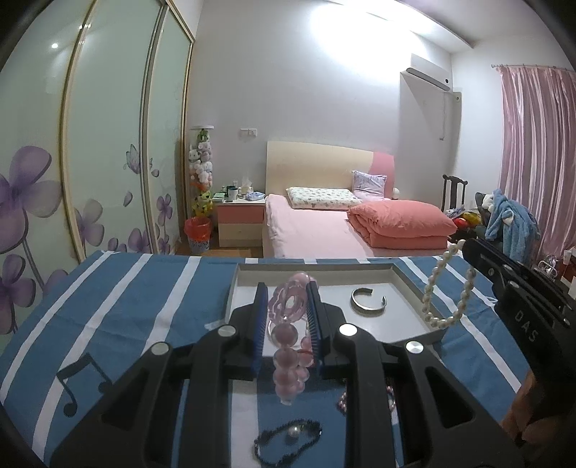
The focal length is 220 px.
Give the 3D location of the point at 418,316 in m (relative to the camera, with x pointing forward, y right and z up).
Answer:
(0.317, 0.228, -0.143)

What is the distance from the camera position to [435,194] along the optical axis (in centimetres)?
256.5

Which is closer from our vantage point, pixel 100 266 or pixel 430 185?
pixel 100 266

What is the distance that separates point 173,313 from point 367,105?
259.9 centimetres

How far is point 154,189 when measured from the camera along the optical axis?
56.61 inches

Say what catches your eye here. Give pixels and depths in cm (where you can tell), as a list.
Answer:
- pearls (446,288): 39.3 cm
- pearl (288,439)
- blue striped cloth (126,310): 28.0 cm
- bed (317,230): 148.5 cm
- silver cuff bangle (368,301)
- pink bead bracelet (290,360)

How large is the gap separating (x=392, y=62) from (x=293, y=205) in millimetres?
2225

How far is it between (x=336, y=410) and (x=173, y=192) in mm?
2110

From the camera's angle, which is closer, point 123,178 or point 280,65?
point 123,178

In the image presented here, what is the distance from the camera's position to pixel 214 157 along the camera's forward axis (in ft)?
6.840

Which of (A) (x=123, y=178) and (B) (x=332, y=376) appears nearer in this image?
(B) (x=332, y=376)

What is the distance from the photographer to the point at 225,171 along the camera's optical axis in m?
2.157

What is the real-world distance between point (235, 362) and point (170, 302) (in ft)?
1.048

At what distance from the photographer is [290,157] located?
7.011 ft

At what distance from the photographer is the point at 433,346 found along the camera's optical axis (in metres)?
0.251

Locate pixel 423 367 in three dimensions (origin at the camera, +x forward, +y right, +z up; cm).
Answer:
(5.1, 4.4, -4.3)

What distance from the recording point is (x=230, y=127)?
1998 mm

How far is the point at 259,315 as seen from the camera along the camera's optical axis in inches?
3.48
